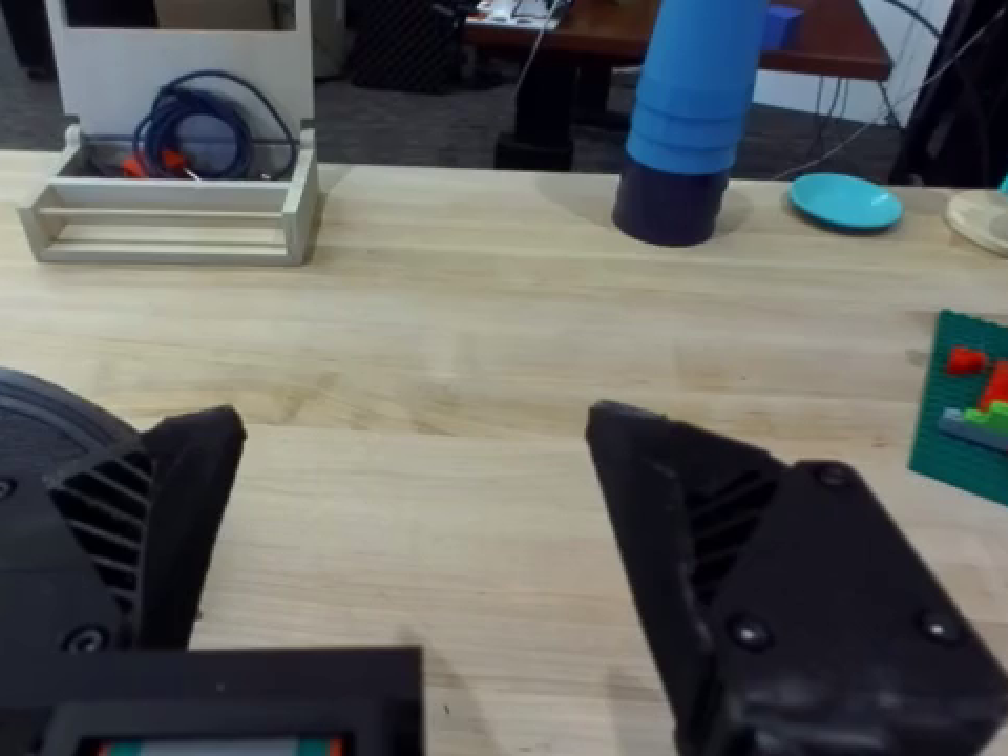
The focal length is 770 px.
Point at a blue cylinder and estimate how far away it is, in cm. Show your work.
Position in the image: (698, 80)
Edges: (635, 107), (743, 128)
Apparent size = sqrt((743 - 635)^2 + (128 - 107)^2) = 110 px
True size ≈ 6.9 cm
Depth = focal length * true size / apparent size = 770 * 6.9 / 110 = 48.3 cm
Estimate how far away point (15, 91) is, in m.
3.114
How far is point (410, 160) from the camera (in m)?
2.647
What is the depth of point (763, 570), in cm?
11.8
